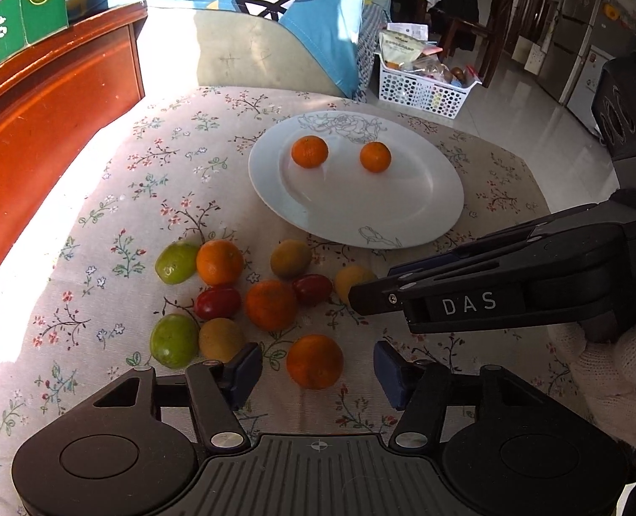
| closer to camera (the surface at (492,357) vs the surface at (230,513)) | the surface at (230,513) |
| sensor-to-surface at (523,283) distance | 0.08 meters |
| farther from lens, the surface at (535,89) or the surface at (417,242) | the surface at (535,89) |
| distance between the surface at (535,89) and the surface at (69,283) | 3.37 meters |
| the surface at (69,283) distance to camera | 0.19 meters |
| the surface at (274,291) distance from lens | 0.18 meters |
